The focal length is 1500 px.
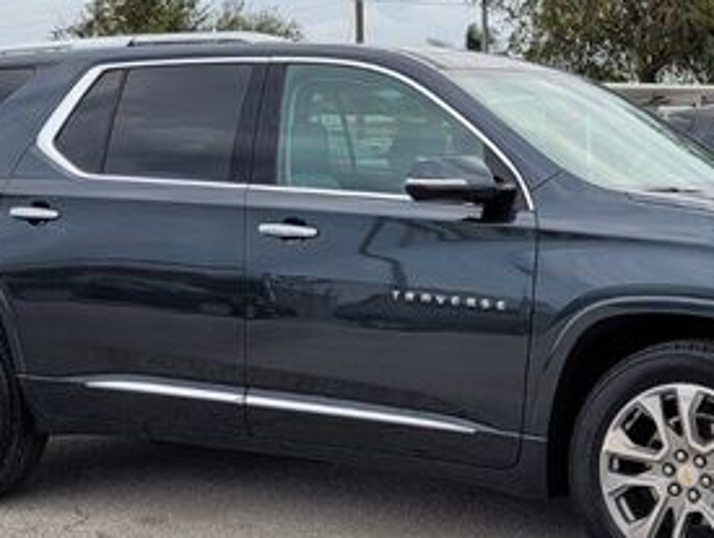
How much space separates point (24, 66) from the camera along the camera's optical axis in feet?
19.9

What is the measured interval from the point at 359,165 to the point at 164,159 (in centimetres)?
82

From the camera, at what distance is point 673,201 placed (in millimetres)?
4656

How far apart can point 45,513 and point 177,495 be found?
52 cm

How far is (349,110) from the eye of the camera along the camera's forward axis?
5.26 m

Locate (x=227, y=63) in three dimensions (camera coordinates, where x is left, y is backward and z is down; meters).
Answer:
(0.47, -5.56, -0.75)

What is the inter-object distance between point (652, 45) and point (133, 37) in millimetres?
28118

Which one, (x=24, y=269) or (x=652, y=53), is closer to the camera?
(x=24, y=269)

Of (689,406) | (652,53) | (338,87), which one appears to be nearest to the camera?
(689,406)

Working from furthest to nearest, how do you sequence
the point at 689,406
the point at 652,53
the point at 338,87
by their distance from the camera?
the point at 652,53 > the point at 338,87 > the point at 689,406

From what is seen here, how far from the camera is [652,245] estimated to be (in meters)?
4.53

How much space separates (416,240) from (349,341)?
1.36 feet

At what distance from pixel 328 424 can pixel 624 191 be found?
4.16 ft

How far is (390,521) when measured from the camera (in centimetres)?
556

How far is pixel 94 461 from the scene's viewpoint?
6715mm

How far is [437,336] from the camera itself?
191 inches

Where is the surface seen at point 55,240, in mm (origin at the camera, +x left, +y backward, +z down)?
(1112, -5679, -108)

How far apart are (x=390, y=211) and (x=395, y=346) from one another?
0.45 meters

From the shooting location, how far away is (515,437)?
4731mm

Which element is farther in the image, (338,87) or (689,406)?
(338,87)

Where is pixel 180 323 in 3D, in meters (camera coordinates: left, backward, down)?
(0.62, -5.39, 0.19)

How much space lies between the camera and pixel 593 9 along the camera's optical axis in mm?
32864
